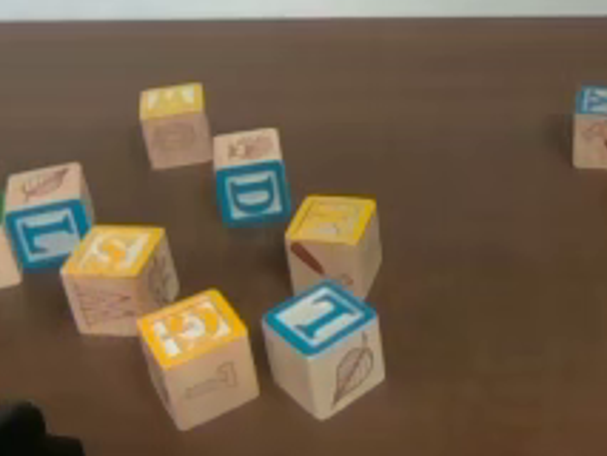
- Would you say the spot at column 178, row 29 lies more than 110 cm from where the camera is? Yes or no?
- No.
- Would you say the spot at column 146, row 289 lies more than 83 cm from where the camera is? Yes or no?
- No.
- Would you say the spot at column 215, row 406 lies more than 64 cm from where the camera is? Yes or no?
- No.
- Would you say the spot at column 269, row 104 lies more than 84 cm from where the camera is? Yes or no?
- No.
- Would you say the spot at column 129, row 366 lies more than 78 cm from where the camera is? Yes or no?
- No.
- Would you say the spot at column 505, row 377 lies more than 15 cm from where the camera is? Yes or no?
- Yes.
